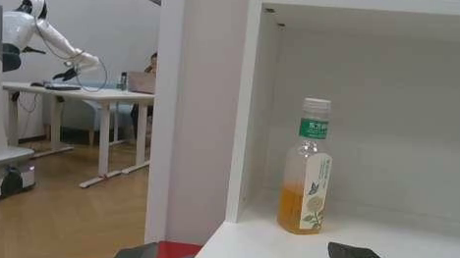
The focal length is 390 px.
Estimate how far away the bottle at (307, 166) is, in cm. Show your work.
Real size ≈ 20.2 cm
Edge pixels: (297, 234), (318, 99)
Size in the image = √((318 - 297)² + (234 - 99)²) = 137 px
Depth = focal length · real size / size in the image = 390 · 20.2 / 137 = 57.5 cm
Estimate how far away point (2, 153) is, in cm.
263.2
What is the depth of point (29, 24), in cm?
271.3
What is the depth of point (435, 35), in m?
0.636
